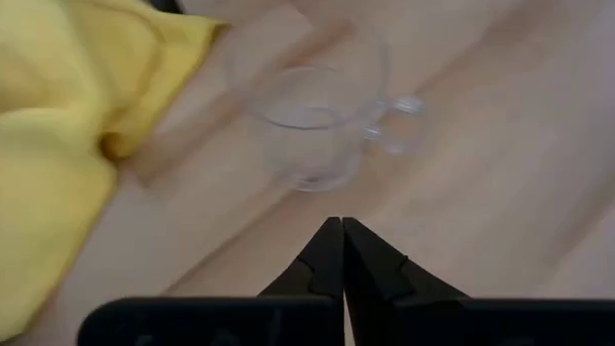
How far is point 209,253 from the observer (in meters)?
0.197

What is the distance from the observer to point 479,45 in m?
0.253

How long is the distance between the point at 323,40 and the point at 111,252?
204 millimetres

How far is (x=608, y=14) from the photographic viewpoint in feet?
0.908

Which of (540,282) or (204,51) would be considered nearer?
(540,282)

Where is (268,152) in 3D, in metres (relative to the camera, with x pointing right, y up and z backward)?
(-0.026, 0.013, -0.219)

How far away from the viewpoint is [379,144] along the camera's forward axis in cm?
22.2

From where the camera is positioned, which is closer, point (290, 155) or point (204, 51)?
point (290, 155)

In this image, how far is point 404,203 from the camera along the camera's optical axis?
20.9 centimetres

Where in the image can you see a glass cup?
(314, 145)

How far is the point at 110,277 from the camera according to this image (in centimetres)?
19.1

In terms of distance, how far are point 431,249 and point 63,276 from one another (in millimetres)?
220

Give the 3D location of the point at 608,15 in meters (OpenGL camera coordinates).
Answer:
(0.259, 0.136, -0.276)

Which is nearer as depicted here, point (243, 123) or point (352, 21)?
point (243, 123)

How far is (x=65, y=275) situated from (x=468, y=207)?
250 mm

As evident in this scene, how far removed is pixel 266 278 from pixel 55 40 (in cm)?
18.7

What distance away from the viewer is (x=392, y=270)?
6.8cm

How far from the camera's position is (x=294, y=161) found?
0.217 m
